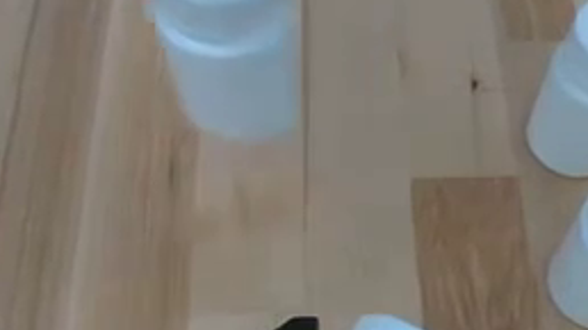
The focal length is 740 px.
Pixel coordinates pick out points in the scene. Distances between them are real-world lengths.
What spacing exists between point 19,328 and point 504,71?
227mm

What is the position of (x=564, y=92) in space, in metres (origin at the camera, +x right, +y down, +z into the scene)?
(0.102, -0.028, 0.270)

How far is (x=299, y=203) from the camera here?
0.303 m

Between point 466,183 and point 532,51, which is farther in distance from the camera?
point 532,51

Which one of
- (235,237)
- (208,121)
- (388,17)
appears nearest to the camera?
(208,121)

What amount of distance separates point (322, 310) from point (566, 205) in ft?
0.362

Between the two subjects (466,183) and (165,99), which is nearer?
(466,183)

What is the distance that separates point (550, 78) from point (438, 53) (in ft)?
0.236

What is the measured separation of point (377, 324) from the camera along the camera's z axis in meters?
0.236

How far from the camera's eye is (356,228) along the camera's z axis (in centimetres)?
29.5

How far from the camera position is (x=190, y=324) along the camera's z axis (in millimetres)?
278

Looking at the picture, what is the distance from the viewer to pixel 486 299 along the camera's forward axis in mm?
275

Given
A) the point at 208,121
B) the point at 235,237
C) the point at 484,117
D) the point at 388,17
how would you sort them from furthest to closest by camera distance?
the point at 388,17 → the point at 484,117 → the point at 235,237 → the point at 208,121

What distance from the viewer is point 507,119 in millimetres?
320

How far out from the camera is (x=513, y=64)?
13.23 inches

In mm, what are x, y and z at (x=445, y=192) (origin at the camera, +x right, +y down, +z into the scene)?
(63, 11, 301)

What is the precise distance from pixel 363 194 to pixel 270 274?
2.00 inches

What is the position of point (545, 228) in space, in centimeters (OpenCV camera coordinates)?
(10.3, 2.6, 29.0)

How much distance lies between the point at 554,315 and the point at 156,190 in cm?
16.6

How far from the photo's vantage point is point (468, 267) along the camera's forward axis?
28.3cm

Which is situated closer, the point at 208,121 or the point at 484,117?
the point at 208,121

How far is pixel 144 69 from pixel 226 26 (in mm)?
136

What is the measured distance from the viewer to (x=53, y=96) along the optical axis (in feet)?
1.108
